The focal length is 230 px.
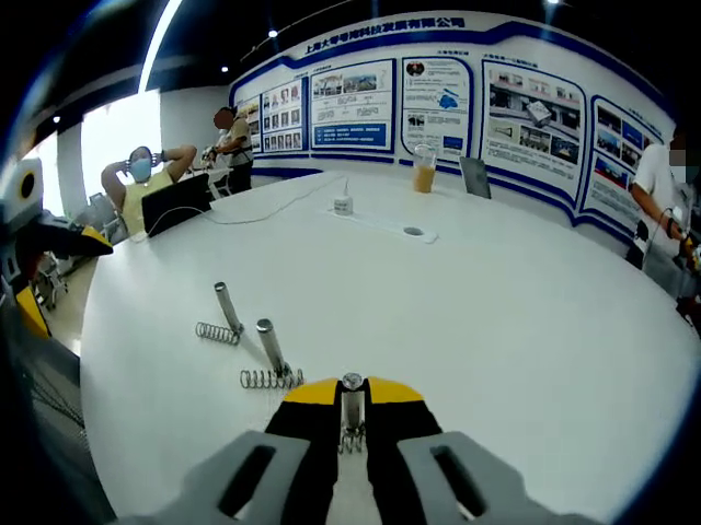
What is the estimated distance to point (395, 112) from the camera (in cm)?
184.6

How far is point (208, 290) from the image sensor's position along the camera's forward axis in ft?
0.873

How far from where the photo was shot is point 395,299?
0.869 feet

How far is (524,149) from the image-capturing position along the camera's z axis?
131.7 centimetres

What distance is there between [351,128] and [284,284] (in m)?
2.524

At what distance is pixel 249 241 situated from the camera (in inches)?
15.60

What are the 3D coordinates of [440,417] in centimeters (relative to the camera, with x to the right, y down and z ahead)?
(6.5, 11.2, 14.1)

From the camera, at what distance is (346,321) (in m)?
0.233

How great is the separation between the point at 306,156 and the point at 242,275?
300.5 centimetres

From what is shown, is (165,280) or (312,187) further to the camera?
(312,187)

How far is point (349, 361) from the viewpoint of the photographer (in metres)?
0.189

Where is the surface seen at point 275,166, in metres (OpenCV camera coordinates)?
(-1.275, -1.668, 3.286)

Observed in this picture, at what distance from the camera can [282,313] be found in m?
0.239

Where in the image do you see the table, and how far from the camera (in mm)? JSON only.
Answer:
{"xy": [362, 284], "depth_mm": 288}

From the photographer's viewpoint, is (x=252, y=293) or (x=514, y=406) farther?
(x=252, y=293)

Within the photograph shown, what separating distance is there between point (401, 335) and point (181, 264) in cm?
37.7

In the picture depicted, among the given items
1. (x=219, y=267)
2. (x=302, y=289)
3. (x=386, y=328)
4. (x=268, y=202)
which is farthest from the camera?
(x=268, y=202)

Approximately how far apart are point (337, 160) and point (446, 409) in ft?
9.229
